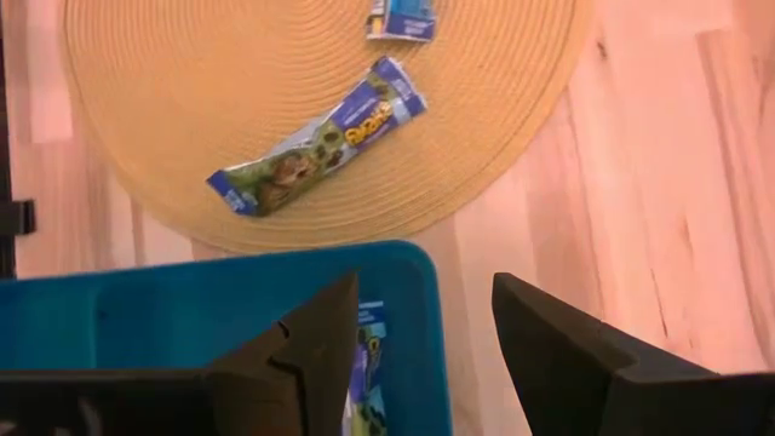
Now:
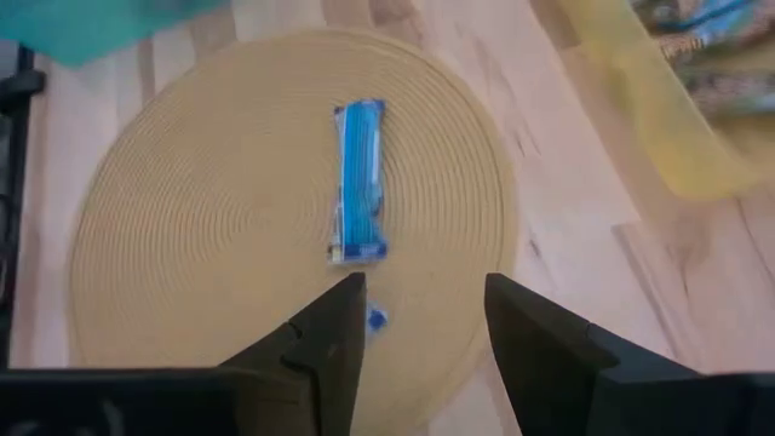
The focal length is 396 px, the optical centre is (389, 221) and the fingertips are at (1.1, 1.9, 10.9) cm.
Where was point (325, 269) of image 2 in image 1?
[361, 45]
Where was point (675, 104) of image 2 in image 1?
out of view
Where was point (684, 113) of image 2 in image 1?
out of view
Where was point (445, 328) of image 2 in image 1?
[486, 123]
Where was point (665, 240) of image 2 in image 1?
[754, 50]
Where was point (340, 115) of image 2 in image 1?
out of view
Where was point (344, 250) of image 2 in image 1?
[387, 22]
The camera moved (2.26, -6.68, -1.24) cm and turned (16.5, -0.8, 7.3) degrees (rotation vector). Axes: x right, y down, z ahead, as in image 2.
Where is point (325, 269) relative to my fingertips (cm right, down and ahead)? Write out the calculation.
Same point in image 1: (361, 45)
Lens distortion: small
Corrected for the turn = (361, 45) rotated by (-16.5, 0.8, -7.3) degrees = (355, 173)
Disparity in y = 173 − 269 = -96 px
Pixels from centre = 173 − 221 = -48 px
Depth = (focal length × move down − pixels from centre × move ahead) / disparity = (396 × (-6.68) − (-48) × (-1.24)) / (-96) = (-2645.28 − 59.52) / (-96) = -2704.8 / (-96) = 28.2 cm
Right of the camera = (x − centre x) × depth / focal length = (325 − 389) × 28.2 / 396 = -4.6 cm
Down from the camera = (y − centre y) × depth / focal length = (269 − 221) × 28.2 / 396 = 3.4 cm
From the fingertips = (right, down, depth) − fingertips = (-4.6, 3.4, 28.2) − (1.1, 1.9, 10.9) = (-5.7, 1.5, 17.3) cm
Between the fingers? no
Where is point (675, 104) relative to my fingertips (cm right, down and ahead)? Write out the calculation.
Same point in image 1: out of view, so can't triangulate
Depth by eye ≈ 23.3 cm
Right of the camera ≈ 17.0 cm
Down from the camera ≈ -7.0 cm
From the fingertips = (right, down, depth) − fingertips = (17.0, -7.0, 23.3) − (1.1, 1.9, 10.9) = (15.9, -8.9, 12.4) cm
Between the fingers? no
